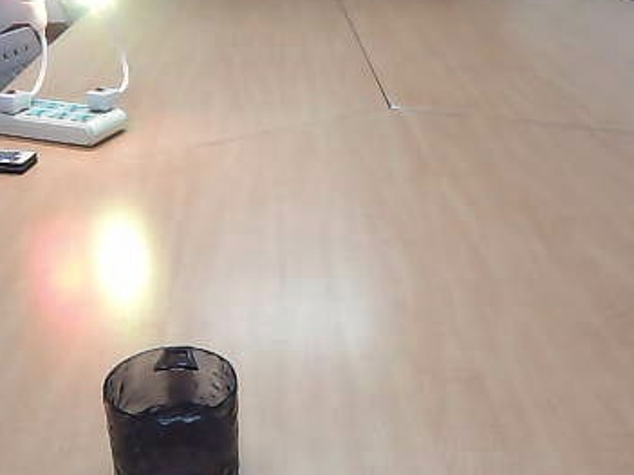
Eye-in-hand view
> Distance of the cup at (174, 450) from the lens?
0.44 m
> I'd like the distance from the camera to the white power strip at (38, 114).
1.23 m
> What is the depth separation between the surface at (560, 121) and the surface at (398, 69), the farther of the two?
0.33 m
